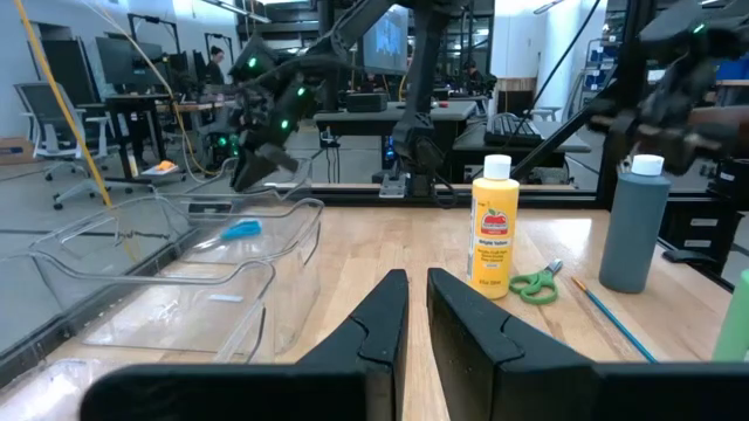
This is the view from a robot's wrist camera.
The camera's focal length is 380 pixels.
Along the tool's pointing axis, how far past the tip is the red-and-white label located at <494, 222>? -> 283 mm
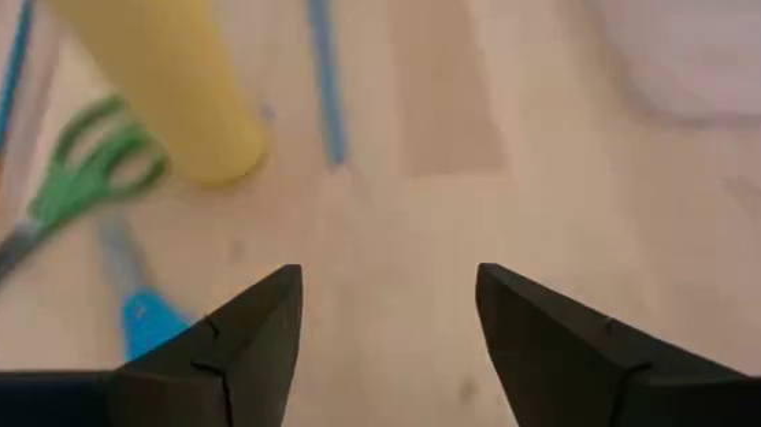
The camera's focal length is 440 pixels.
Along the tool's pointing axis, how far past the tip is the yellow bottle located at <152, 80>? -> 60 mm
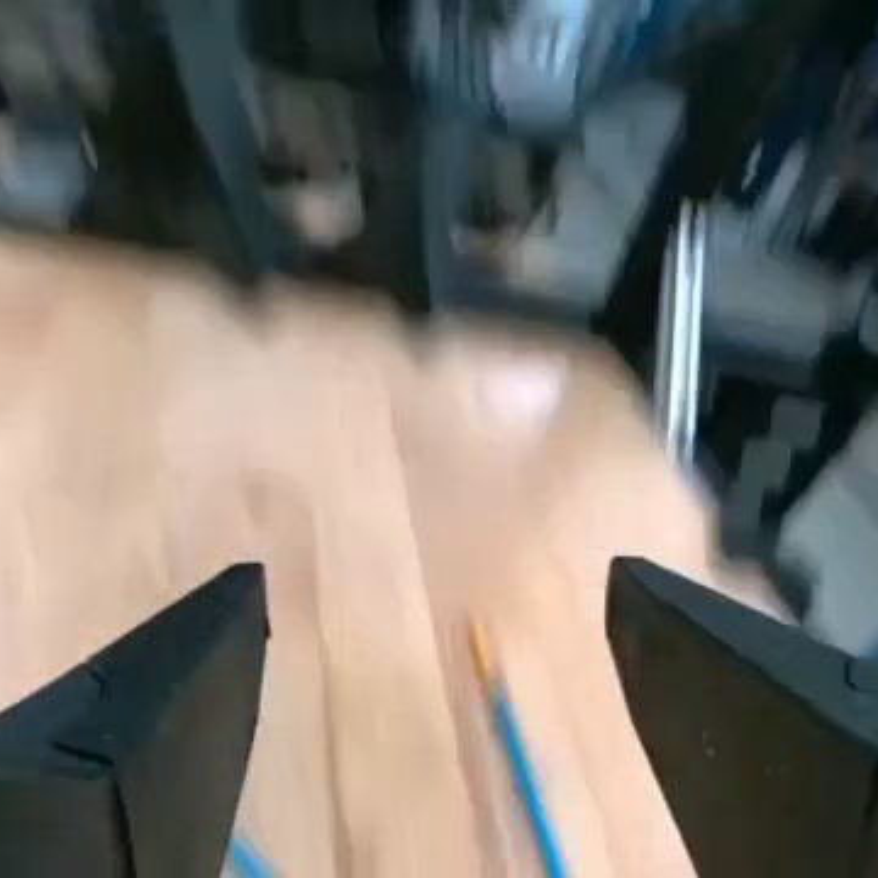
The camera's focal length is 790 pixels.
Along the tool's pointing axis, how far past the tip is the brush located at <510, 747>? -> 135 mm
